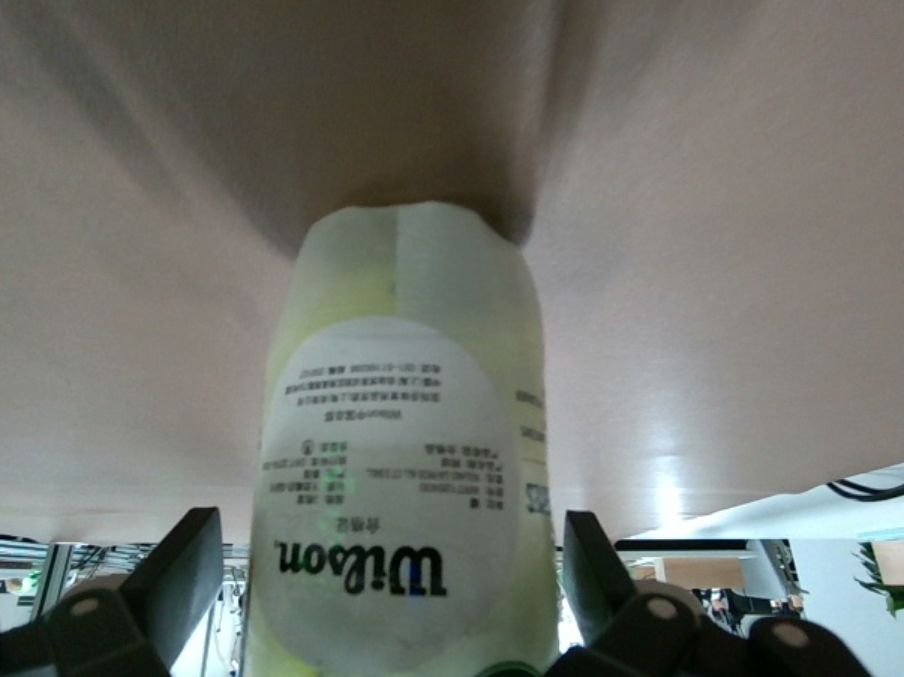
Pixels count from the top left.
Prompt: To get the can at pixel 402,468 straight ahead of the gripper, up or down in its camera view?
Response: Up.

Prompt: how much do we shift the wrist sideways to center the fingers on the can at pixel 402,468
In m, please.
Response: Right by 0.005 metres.

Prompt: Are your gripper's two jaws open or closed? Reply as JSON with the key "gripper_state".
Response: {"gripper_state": "open"}

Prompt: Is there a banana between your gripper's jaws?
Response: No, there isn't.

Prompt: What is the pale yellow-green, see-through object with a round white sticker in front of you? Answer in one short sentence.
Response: It is a clear cylindrical container that looks like a tube of tennis balls.

